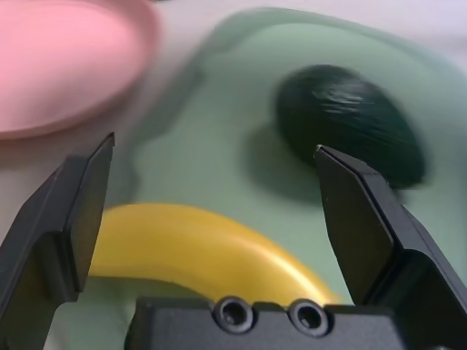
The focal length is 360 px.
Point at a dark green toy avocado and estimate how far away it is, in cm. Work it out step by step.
Location: (327, 106)
Edges: (275, 102), (418, 142)
Size in pixels = √((418 - 275)² + (142 - 102)²) = 148 px
Real size ≈ 8.5 cm
Depth = focal length × real size / size in pixels = 360 × 8.5 / 148 = 20.7 cm
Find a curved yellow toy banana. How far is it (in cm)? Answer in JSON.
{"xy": [196, 249], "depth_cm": 16.0}
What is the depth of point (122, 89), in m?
0.245
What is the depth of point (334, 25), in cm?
33.7
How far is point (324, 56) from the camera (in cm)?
30.6
